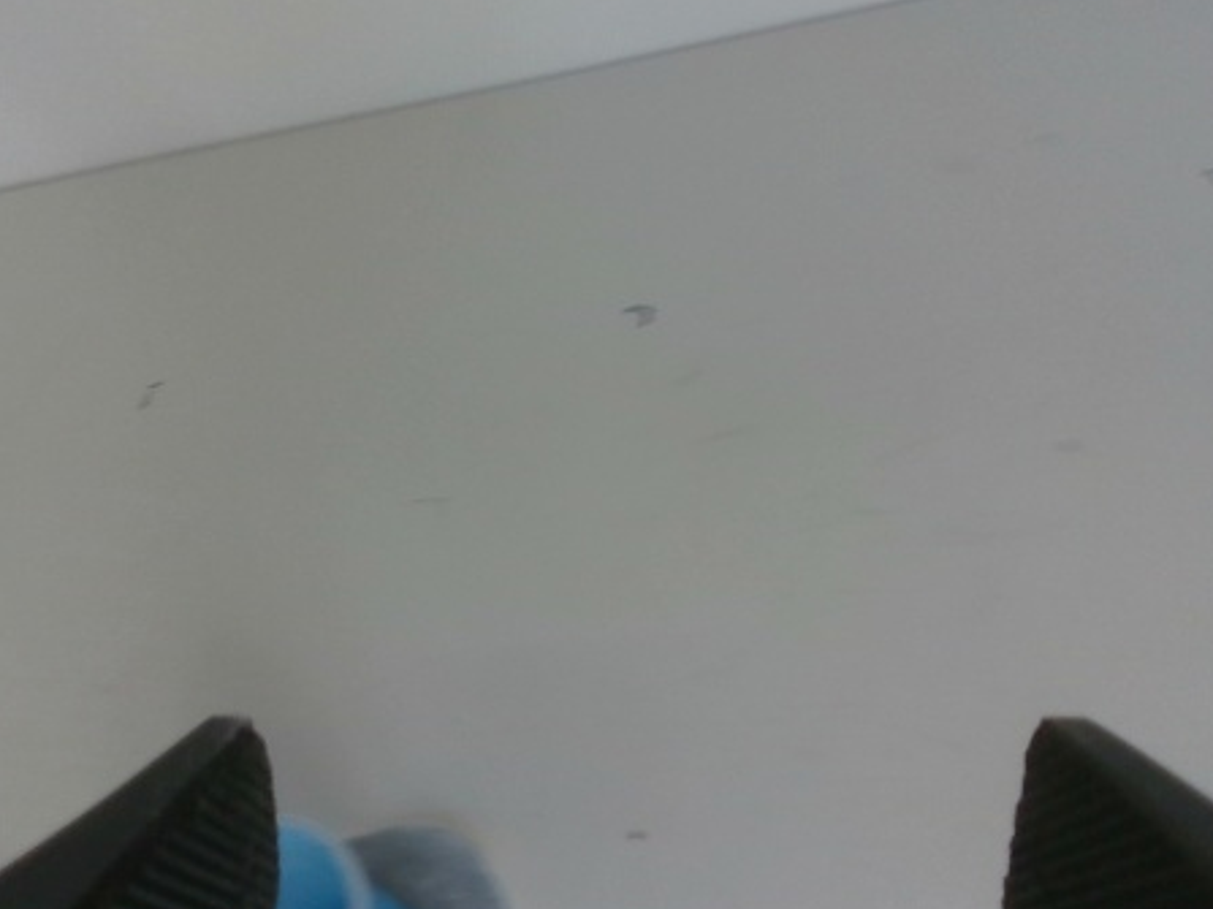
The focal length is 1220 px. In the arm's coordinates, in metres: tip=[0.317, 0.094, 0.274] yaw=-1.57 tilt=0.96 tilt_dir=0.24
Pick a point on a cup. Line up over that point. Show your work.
Cup: pixel (313, 899)
Where the gripper would land: below the image
Error right in the image ≈ -0.158 m
Error up in the image ≈ 0.053 m
Image right, in the arm's axes = (cos(yaw), sin(yaw)) = (cos(-1.57), sin(-1.57)) = (0.001, -1.000)
Image up, in the arm's axes = (-sin(yaw), cos(yaw)) = (1.000, 0.001)
Move = error right × image right + error up × image up = -0.158 × (0.001, -1.000) + 0.053 × (1.000, 0.001) = (0.053, 0.158) m
New position = tip + move = (0.317, 0.094) + (0.053, 0.158) = (0.370, 0.252) m
Length of the move = √(0.053² + 0.158²) = 0.167 m
Lined up before moving (within 0.02 m)? 0.167 ≥ 0.02, so no
